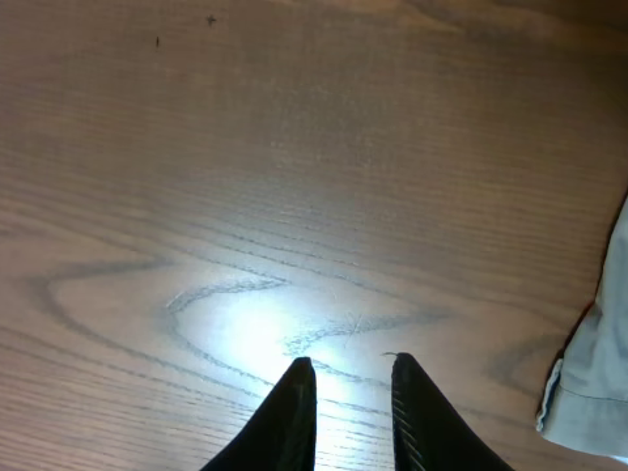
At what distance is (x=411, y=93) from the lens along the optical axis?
26.7cm

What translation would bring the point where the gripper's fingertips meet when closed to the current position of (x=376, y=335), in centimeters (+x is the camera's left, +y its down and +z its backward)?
(-3.5, 3.5, -19.7)

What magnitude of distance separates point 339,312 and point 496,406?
12.8cm

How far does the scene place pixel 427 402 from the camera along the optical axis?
2.73 inches

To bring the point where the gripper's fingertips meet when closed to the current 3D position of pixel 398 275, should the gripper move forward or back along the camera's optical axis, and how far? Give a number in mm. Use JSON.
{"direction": "forward", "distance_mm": 189}

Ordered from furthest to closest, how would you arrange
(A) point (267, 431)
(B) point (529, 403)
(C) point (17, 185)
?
(C) point (17, 185) > (B) point (529, 403) > (A) point (267, 431)

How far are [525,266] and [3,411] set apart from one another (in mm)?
397

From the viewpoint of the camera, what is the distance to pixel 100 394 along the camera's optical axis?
327 mm

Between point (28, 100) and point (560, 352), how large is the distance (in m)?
0.401

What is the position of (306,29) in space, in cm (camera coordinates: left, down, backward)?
(0.4, -13.2, -27.2)

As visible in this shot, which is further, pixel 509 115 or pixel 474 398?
pixel 474 398

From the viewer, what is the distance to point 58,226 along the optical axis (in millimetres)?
314

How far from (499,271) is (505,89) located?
0.386 feet

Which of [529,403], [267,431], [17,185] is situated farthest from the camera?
[17,185]

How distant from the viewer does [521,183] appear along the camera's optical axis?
264 millimetres

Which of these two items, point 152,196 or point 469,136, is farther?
point 152,196

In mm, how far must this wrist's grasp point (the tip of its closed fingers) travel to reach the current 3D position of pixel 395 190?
198

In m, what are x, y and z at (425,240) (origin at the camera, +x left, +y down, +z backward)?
(-0.075, 0.003, -0.278)

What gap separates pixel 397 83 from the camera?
0.268 m

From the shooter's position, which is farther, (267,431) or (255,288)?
(255,288)

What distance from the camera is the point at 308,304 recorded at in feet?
0.969

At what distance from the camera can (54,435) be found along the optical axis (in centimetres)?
33.7

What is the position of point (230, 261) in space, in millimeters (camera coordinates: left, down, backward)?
(56, 18, -299)

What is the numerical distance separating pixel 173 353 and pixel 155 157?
0.456 feet

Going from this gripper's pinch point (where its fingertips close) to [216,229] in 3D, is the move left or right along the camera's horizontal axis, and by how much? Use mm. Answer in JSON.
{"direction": "left", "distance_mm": 74}

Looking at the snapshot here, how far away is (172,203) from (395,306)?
0.553 feet

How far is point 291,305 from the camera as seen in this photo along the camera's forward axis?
29.7cm
